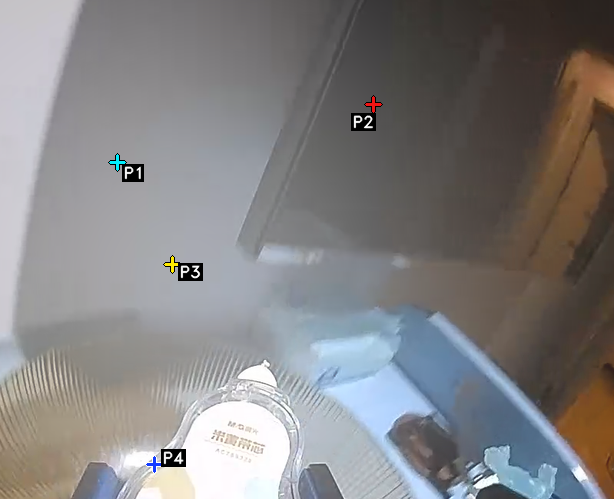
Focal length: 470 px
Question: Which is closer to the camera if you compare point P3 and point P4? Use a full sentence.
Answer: Out of point P3 and point P4, closest to the camera is point P4.

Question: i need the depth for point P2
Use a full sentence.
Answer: From where the picture was taken, point P2 is about 24.9 centimeters away.

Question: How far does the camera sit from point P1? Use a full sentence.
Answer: The z-distance from the camera to point P1 is 28.4 centimeters.

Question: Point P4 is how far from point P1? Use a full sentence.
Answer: The direct distance between point P1 and point P4 works out to 22.8 centimeters.

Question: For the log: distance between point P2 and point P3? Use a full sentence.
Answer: Point P3 lies at a distance from point P2 of about 20.4 centimeters.

